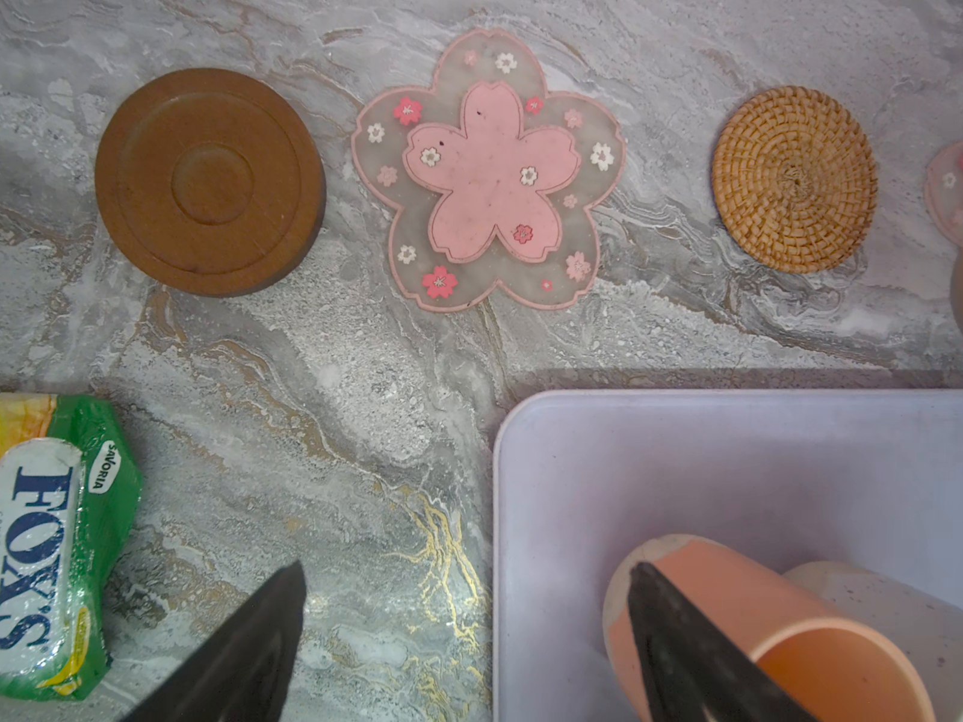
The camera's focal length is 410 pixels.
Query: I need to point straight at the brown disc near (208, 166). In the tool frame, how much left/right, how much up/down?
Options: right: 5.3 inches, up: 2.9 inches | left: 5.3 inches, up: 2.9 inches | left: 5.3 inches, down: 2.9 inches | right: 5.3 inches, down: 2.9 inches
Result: left: 5.3 inches, up: 2.9 inches
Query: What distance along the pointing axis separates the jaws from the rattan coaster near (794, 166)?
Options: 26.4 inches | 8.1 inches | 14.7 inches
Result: 8.1 inches
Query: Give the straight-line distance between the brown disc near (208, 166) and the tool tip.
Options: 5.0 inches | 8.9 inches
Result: 8.9 inches
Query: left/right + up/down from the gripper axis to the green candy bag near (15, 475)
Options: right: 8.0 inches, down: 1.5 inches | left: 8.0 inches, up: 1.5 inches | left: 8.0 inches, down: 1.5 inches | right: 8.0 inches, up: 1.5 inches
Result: left: 8.0 inches, down: 1.5 inches
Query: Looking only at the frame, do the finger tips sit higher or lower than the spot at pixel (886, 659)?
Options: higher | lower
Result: higher
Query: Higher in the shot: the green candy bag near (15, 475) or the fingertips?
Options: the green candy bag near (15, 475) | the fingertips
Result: the green candy bag near (15, 475)
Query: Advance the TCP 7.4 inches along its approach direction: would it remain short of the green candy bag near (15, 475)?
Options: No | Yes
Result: No
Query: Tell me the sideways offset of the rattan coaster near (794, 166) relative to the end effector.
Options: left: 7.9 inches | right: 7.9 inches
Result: right: 7.9 inches
